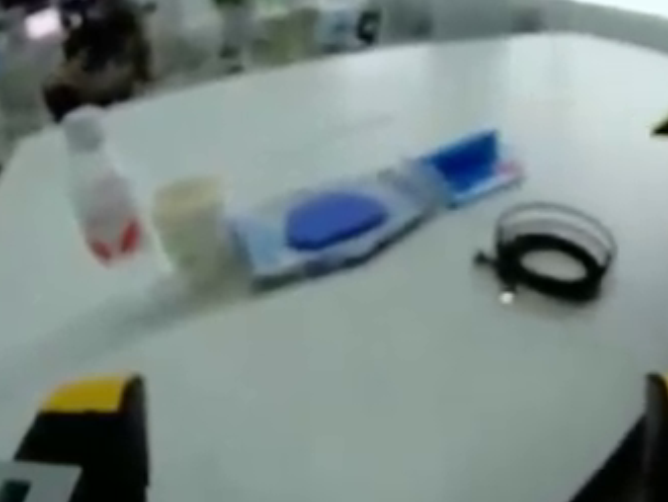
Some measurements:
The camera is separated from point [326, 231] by 42 centimetres.
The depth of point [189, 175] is 59 centimetres.
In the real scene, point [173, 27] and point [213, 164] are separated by 202 centimetres, point to point.
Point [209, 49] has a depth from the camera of 230 centimetres.
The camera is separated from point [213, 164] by 61 centimetres.
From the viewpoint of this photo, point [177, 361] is 31 centimetres away.
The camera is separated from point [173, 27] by 211 centimetres.
